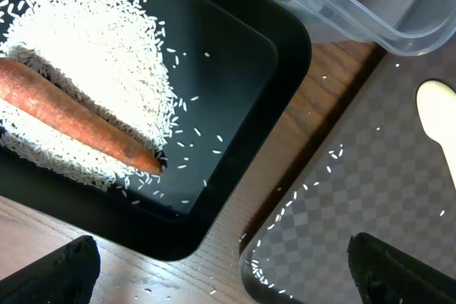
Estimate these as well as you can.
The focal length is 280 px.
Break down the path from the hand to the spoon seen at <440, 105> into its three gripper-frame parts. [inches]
right 7.0 in; up 0.4 in; forward 5.7 in

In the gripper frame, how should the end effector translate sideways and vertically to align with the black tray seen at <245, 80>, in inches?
right 0.7 in; up 1.2 in

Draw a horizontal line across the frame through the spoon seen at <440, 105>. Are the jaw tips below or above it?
below

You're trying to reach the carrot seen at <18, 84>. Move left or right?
left

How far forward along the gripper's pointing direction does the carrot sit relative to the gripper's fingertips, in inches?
approximately 3.9 in

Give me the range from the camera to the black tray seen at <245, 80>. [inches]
approximately 8.1 in

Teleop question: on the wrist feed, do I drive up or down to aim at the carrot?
up

